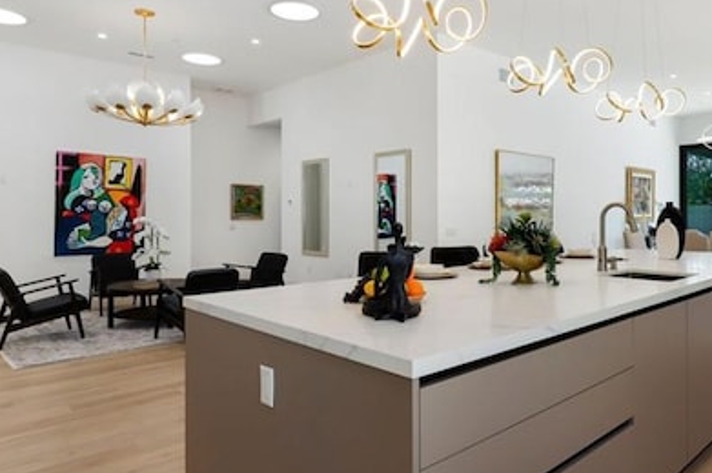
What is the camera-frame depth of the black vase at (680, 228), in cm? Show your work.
Edges: (677, 207), (673, 258)
True size across the view ≈ 34.5 cm
Size in the image = √((677 - 673)² + (258 - 207)²) = 51 px
Focal length ≈ 520 px
Depth = focal length × true size / size in the image = 520 × 34.5 / 51 = 351.8 cm
